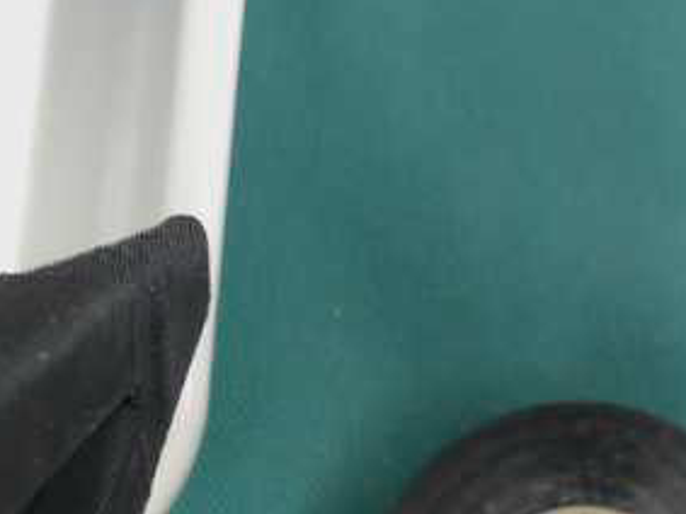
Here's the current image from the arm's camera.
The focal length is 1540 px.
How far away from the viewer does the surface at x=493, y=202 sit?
roughly 10.7 in

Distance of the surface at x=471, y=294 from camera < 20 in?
yep

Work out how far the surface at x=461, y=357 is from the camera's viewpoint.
roughly 10.4 in

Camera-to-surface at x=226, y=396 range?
roughly 10.4 in

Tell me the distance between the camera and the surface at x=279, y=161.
roughly 10.8 in

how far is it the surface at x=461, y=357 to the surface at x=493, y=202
roughly 1.1 in

